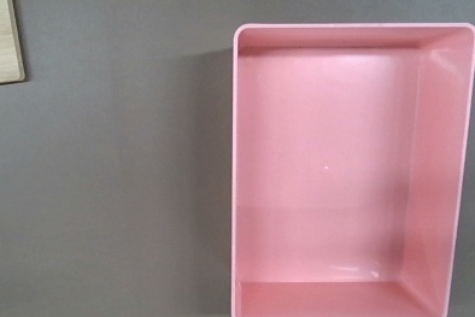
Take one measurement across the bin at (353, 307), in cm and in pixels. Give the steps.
Actual span ≈ 25.4 cm
Edge pixels: (233, 174), (462, 174)
Span in pixels = 462 - 233 = 229 px
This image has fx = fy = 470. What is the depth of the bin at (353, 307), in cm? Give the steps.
Distance from the camera = focal length × actual span / span in pixels = 470 × 25.4 / 229 = 52.1 cm
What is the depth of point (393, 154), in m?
0.577
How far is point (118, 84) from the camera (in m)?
0.565
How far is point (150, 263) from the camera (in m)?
0.611
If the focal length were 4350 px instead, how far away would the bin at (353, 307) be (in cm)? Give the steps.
Distance from the camera = focal length × actual span / span in pixels = 4350 × 25.4 / 229 = 482.5 cm
